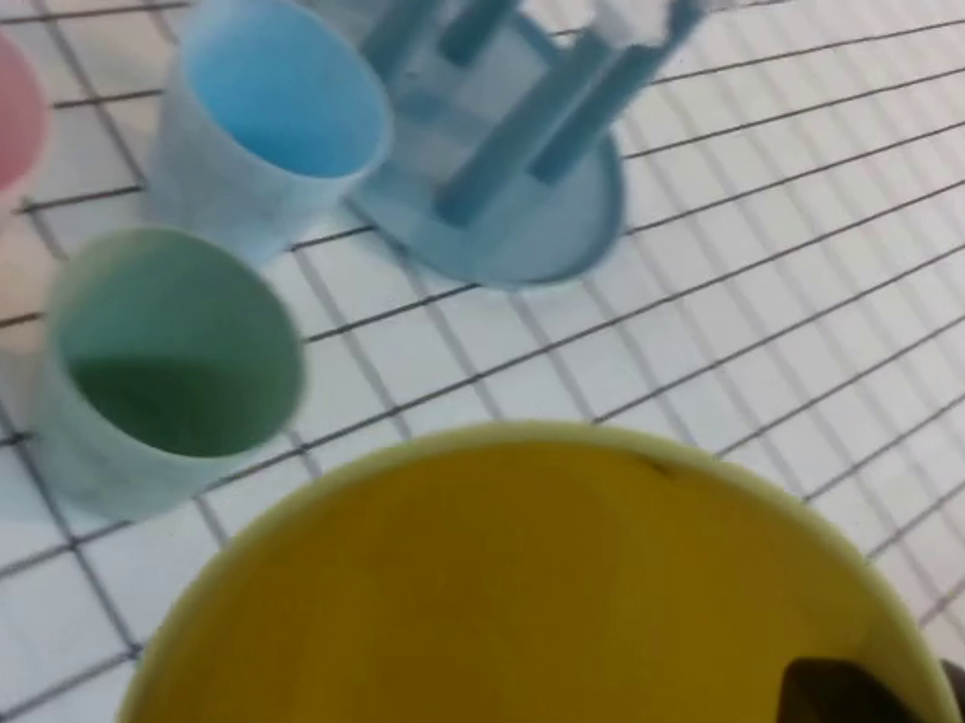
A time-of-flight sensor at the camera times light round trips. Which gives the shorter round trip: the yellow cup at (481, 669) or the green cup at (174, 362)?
the yellow cup
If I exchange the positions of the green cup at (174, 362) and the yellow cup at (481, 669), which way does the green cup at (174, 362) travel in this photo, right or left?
right
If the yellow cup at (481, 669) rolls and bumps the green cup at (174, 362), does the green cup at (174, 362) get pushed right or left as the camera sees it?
left
